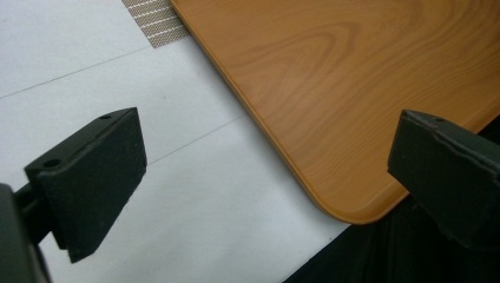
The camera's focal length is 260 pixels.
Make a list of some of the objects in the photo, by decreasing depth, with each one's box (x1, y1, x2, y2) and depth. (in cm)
1. beige woven placemat: [123, 0, 190, 48], 22.1 cm
2. brown wooden tray: [172, 0, 500, 224], 21.6 cm
3. black cloth: [285, 197, 500, 283], 17.1 cm

